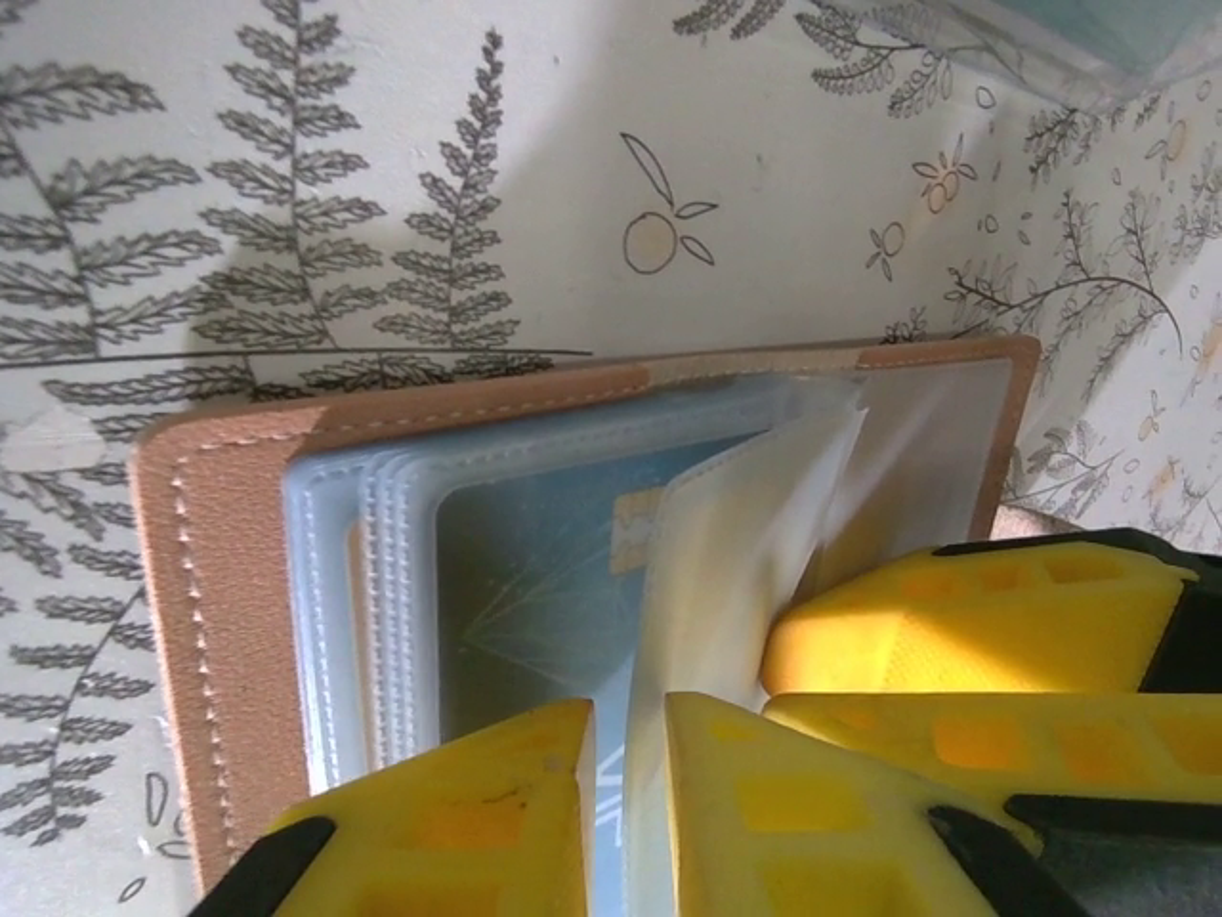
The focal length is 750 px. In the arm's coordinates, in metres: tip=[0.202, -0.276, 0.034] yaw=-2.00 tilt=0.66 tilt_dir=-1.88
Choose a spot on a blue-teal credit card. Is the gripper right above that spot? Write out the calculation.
Blue-teal credit card: at (526, 591)
Spot straight below the gripper: (578, 685)
Offset right in the image ≈ -0.007 m
Offset up in the image ≈ 0.019 m
Image right, in the arm's axes = (cos(yaw), sin(yaw)) = (cos(-2.00), sin(-2.00)) = (-0.416, -0.909)
Image up, in the arm's axes = (-sin(yaw), cos(yaw)) = (0.909, -0.416)
Move = offset right × image right + offset up × image up = -0.007 × (-0.416, -0.909) + 0.019 × (0.909, -0.416) = (0.020, -0.002) m
Goal = tip + move = (0.202, -0.276) + (0.020, -0.002) = (0.222, -0.278) m
Length of the move = √(0.020² + (-0.002)²) = 0.02010 m
Lined up (within 0.02 m)? 0.02010 ≥ 0.02, so no
